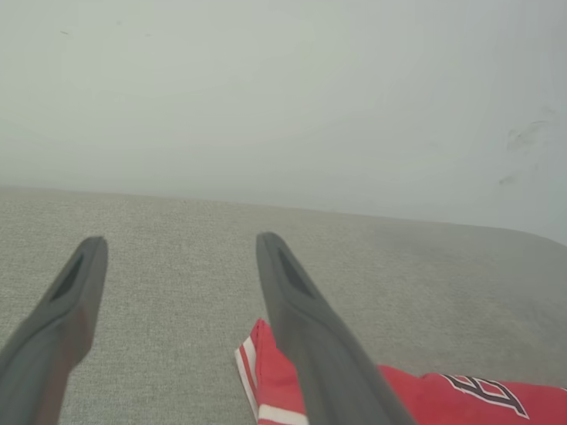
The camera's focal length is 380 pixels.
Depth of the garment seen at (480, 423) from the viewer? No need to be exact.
Looks like 29 cm.
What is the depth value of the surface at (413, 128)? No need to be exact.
I'd say 76 cm.
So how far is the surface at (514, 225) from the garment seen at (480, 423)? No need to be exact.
Roughly 78 cm in a straight line.
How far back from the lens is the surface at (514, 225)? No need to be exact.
The camera is 97 cm from the surface at (514, 225).
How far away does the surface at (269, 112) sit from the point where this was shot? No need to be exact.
Roughly 65 cm.
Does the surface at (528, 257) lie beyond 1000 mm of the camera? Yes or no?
No
